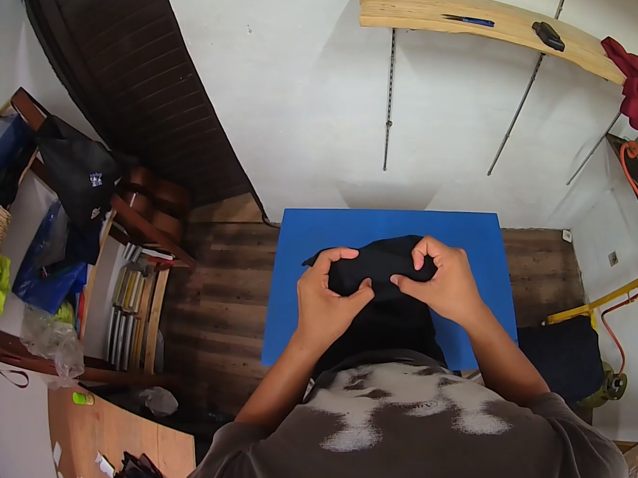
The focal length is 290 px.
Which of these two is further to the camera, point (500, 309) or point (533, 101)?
point (533, 101)

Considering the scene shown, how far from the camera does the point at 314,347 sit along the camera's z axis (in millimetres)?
389

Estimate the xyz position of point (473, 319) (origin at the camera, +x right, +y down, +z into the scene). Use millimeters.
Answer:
(209, 113, 351)

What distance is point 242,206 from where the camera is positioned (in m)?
2.056

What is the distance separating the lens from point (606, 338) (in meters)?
1.016

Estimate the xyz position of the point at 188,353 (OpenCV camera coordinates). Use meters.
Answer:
(-0.805, 0.676, 1.542)

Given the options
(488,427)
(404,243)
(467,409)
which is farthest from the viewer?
(404,243)

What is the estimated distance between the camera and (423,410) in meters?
0.267

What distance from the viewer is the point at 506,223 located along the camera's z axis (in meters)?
1.528

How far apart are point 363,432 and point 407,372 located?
17.4 cm

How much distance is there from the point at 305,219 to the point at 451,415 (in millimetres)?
710

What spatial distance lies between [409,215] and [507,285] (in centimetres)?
37.1

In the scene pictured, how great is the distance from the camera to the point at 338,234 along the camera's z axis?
86.1 centimetres

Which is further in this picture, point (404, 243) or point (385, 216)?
point (385, 216)

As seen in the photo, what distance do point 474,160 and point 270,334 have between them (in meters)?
1.080

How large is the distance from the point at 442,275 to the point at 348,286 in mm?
134

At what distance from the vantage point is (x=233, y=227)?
195.9 cm

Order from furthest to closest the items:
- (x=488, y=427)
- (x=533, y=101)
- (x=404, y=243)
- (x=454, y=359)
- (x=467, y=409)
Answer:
(x=533, y=101) > (x=454, y=359) > (x=404, y=243) > (x=467, y=409) > (x=488, y=427)

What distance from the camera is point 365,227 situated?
2.842 feet

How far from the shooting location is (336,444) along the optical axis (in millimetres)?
226

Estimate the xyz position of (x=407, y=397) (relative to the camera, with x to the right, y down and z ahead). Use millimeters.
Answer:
(102, 195, 309)

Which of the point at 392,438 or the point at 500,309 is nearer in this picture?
the point at 392,438

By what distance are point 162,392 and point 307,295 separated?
4.689 ft
